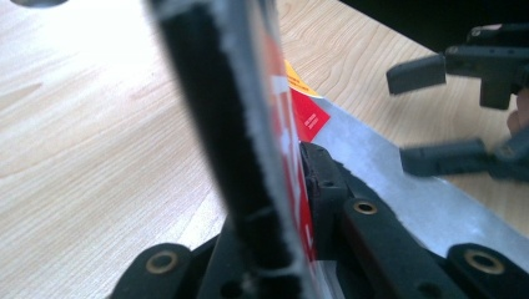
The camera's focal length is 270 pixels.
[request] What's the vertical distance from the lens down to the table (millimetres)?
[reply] It's 160 millimeters up.
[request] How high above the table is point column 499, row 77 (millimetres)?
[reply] Its height is 65 millimeters.
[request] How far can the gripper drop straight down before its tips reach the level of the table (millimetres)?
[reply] I'd estimate 66 millimeters.
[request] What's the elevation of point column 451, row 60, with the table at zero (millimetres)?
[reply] Its height is 59 millimeters.
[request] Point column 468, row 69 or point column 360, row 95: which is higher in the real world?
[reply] It's point column 468, row 69.
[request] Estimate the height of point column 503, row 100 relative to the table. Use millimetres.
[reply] It's 50 millimeters up.
